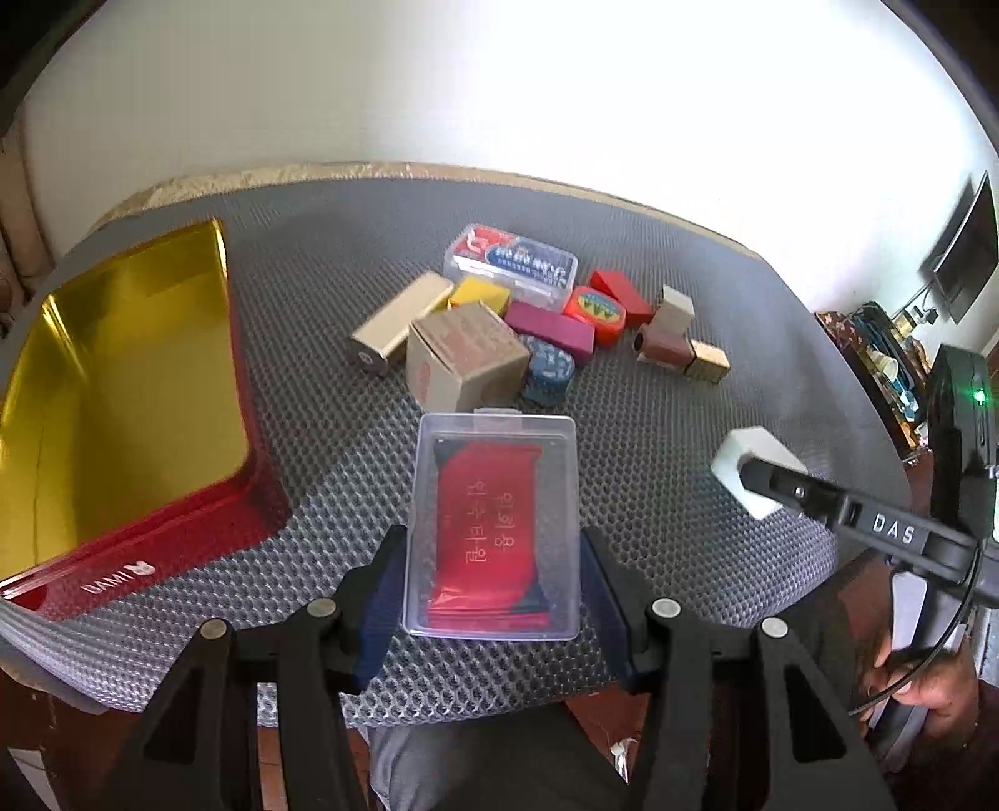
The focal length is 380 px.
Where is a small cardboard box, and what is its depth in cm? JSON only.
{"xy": [462, 362], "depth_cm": 17.4}
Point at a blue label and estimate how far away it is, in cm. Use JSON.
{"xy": [512, 267], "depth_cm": 24.9}
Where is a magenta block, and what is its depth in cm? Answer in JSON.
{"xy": [550, 325], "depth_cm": 24.9}
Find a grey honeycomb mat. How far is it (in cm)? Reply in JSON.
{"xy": [656, 437], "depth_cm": 24.1}
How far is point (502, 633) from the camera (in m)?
0.100
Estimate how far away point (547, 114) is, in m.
0.401
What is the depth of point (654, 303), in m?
0.341
